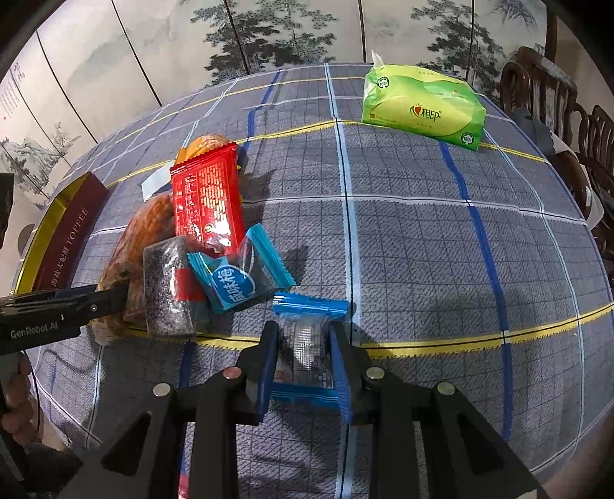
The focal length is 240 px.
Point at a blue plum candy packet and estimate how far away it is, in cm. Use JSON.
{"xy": [236, 284], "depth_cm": 12.4}
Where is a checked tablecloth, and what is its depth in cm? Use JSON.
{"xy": [422, 250], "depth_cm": 14.3}
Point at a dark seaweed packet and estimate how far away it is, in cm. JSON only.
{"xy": [166, 288], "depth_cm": 12.0}
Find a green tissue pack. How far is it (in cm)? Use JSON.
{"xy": [422, 107], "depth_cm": 16.9}
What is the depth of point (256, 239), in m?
0.13
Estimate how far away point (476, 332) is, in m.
0.11
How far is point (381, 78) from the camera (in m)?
0.18
